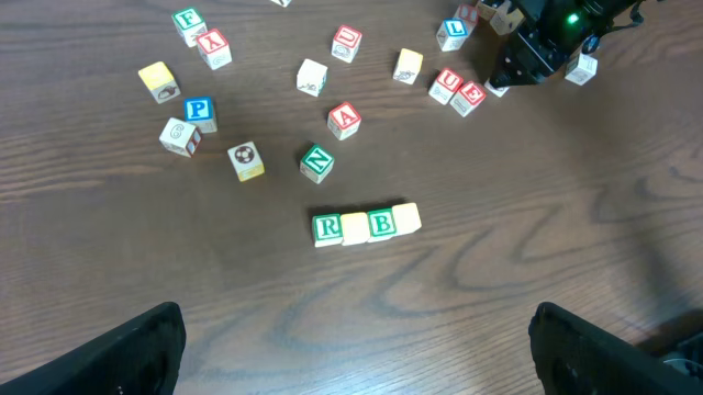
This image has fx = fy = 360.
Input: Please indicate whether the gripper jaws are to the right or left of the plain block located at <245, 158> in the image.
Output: right
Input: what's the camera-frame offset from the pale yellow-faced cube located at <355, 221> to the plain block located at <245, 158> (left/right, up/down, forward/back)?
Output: left by 12.3 cm, then up by 7.0 cm, then forward by 0.2 cm
